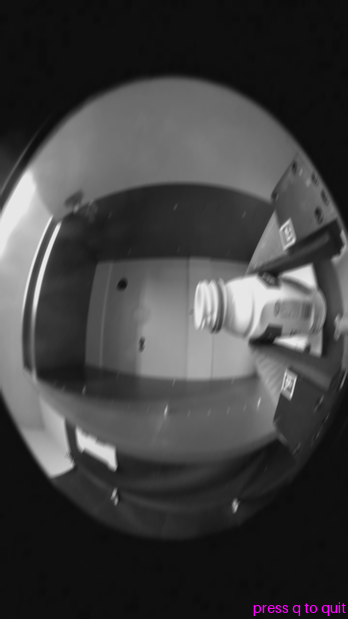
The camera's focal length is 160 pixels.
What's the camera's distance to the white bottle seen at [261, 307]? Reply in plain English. Its depth is about 9.5 centimetres.
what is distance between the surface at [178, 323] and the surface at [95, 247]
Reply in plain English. It's about 36.2 centimetres.
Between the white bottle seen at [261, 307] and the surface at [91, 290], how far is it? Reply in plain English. That's roughly 53.4 centimetres.
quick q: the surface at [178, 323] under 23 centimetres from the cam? No
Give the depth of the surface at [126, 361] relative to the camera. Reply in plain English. Depth: 40.0 centimetres.
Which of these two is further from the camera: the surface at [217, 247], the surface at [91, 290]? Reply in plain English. That would be the surface at [91, 290].
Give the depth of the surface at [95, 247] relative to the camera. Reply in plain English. It's about 37.9 centimetres away.
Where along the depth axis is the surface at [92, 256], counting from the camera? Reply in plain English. It's roughly 42.4 centimetres from the lens.
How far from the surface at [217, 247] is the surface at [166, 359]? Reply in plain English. That's roughly 34.2 centimetres.
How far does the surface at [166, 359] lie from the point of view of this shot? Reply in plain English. Its depth is about 39.5 centimetres.
